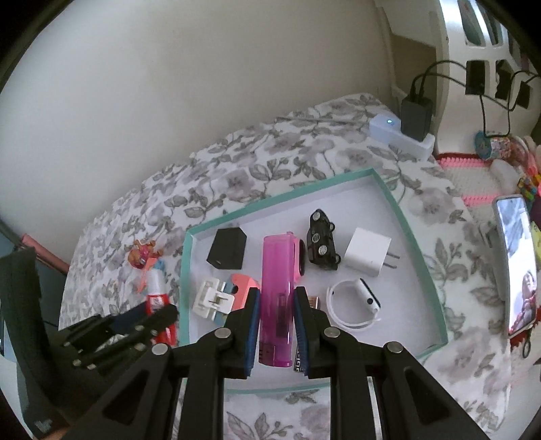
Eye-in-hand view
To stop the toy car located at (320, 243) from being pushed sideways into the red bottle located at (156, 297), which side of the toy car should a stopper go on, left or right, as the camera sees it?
left
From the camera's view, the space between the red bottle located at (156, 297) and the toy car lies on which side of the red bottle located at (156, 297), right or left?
right
